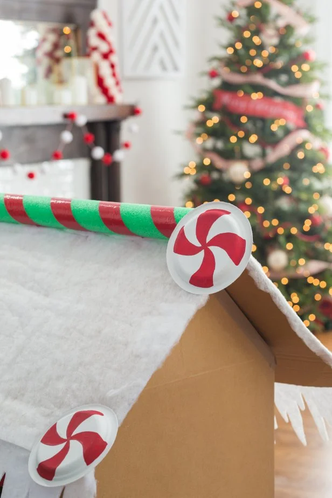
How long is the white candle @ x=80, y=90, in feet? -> 0.4
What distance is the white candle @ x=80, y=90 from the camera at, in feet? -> 12.2
